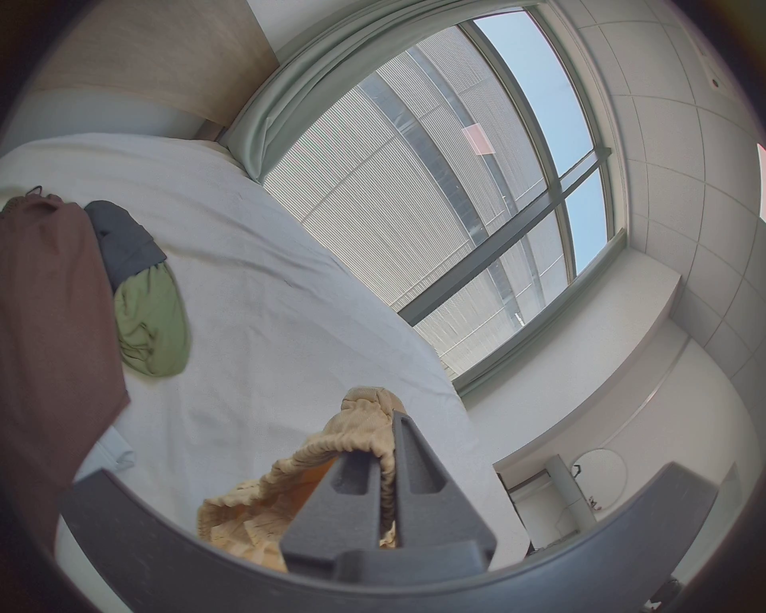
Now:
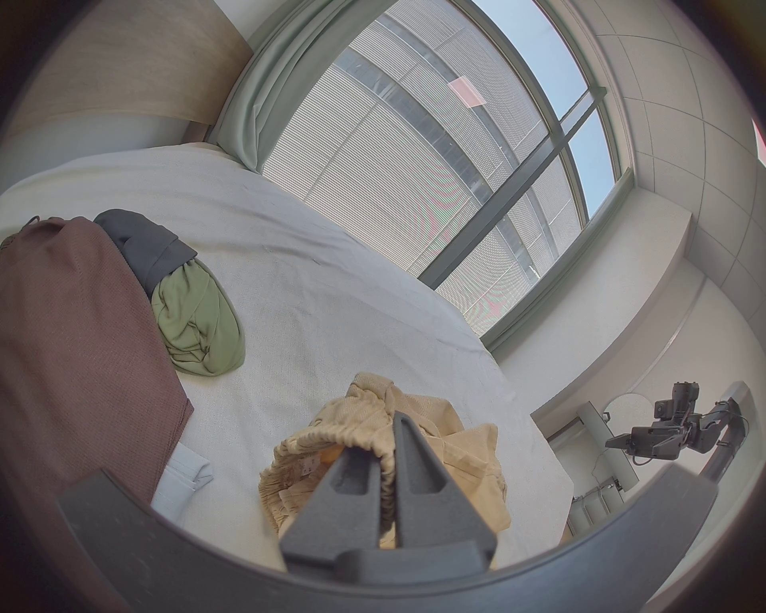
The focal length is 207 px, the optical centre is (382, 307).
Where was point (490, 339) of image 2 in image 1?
[464, 382]
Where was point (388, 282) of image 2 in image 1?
[362, 313]
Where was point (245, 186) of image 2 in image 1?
[240, 195]
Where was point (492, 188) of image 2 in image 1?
[489, 233]
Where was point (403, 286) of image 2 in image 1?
[377, 318]
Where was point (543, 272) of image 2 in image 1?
[527, 321]
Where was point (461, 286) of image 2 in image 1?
[441, 326]
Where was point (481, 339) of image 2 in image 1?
[453, 382]
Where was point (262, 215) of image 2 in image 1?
[247, 228]
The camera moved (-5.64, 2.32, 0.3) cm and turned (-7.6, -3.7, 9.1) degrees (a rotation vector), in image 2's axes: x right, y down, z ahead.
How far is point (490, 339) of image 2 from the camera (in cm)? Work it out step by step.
Same point in image 1: (464, 382)
Lens distortion: too large to triangulate
Depth by eye: about 187.0 cm
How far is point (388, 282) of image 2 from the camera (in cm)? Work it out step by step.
Same point in image 1: (362, 313)
Lens distortion: small
Corrected for the turn = (362, 313) rotated by (7.6, 3.7, -9.1) degrees = (374, 288)
Shift in x = 374 - 388 = -14 px
Pixels from centre = 374 - 382 = -8 px
Depth = (focal length * move right - pixels from centre * move ahead) / shift = (207 * (-5.64) - (-8) * 0.3) / (-14) = (-1167.48 - (-2.4)) / (-14) = -1165.08 / (-14) = 83.2 cm
